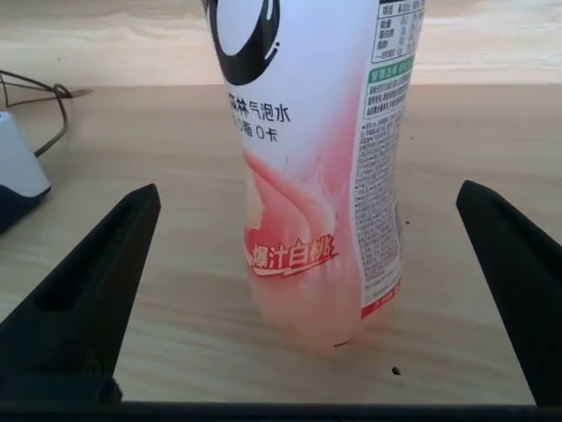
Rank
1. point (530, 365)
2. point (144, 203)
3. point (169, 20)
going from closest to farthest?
point (530, 365), point (144, 203), point (169, 20)

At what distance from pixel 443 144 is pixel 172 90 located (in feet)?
1.306

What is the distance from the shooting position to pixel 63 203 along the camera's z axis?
11.78 inches

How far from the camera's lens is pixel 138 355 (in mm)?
173

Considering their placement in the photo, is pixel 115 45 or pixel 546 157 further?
pixel 115 45

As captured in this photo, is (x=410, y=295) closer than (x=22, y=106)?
Yes

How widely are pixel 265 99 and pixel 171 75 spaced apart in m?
0.535

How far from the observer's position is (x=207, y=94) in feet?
1.728

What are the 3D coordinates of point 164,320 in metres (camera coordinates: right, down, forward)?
(-0.058, 0.054, 0.189)

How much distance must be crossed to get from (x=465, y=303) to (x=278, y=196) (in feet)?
0.376

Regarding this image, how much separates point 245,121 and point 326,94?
28 millimetres

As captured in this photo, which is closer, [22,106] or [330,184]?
[330,184]

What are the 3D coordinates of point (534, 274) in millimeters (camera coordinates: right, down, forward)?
(58, 15, 87)

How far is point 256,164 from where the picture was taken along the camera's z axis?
125 mm

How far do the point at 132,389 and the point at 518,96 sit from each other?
0.451 metres

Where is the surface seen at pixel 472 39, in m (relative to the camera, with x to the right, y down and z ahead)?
(0.224, -0.201, 0.444)

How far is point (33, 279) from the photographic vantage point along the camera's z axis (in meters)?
0.223

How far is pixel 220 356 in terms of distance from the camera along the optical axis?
169 mm

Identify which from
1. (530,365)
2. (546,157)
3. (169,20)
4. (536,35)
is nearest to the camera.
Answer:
(530,365)

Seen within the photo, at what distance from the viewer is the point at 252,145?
12.2 cm

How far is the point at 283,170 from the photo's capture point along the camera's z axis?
0.119 m

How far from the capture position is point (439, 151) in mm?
319

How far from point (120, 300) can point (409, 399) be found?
0.374ft
